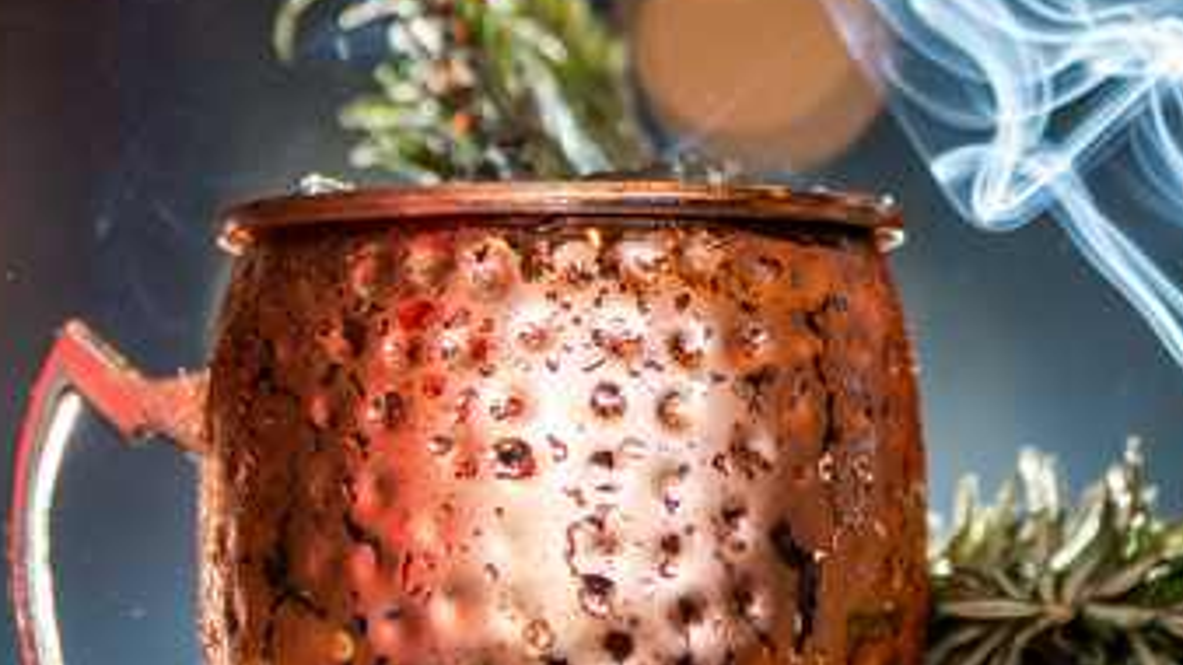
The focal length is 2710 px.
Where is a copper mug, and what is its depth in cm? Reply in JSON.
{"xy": [530, 561], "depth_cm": 35.0}
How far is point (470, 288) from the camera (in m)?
0.358
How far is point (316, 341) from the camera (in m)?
0.364
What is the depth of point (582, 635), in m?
0.350
